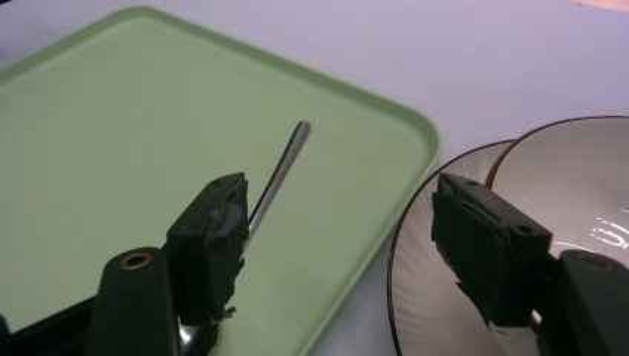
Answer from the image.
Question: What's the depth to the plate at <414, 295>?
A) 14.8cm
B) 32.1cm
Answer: A

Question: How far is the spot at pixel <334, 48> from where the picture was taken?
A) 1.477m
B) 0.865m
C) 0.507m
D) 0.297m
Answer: D

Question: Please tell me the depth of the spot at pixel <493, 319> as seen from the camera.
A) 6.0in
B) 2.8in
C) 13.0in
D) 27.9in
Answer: B

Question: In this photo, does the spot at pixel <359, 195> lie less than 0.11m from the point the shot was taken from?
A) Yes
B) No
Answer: B

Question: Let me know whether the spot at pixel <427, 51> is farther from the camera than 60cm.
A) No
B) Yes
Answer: A

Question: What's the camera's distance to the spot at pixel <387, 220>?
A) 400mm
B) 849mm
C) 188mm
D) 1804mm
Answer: C

